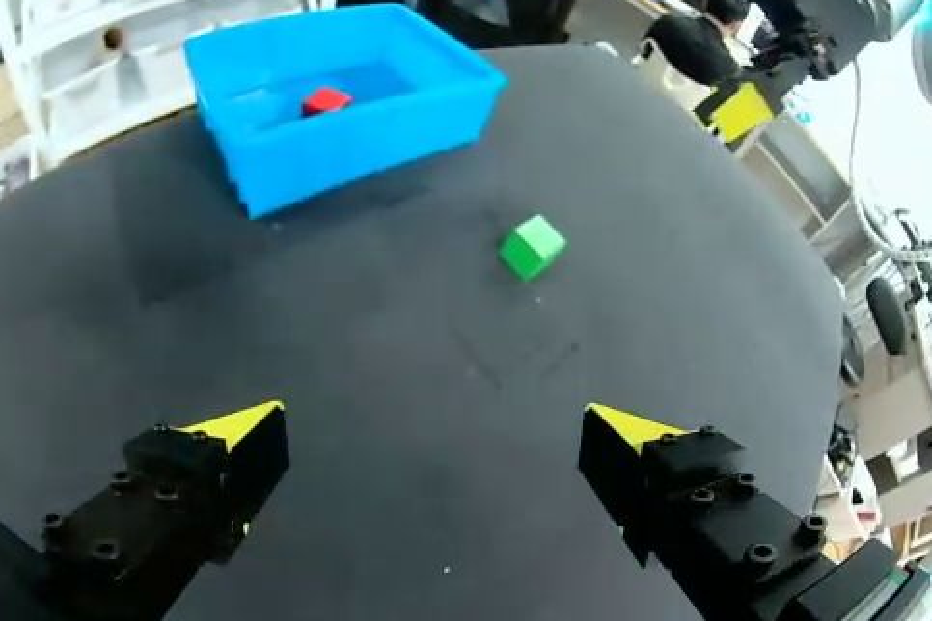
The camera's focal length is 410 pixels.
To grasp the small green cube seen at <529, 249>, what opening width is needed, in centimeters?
4.3 cm
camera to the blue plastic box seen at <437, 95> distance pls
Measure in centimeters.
27.7 cm
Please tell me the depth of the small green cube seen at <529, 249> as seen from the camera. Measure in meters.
0.272 m
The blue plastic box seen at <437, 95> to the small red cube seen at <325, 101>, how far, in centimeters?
9.3 cm
